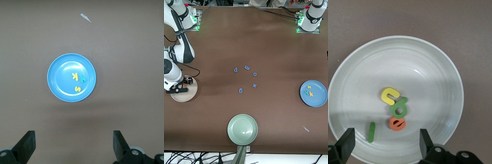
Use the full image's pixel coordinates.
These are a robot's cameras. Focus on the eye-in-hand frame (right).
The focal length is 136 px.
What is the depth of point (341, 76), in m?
0.178
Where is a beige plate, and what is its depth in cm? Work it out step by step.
Position in the image: (427, 73)
Edges: (336, 138), (452, 62)
Size in pixels = sqrt((452 - 336)^2 + (138 - 62)^2) = 139 px
Physical size ≈ 19.4 cm
Distance = focal length * physical size / size in pixels = 136 * 19.4 / 139 = 19.0 cm
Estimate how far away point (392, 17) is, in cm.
19.3
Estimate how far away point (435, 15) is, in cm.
20.1
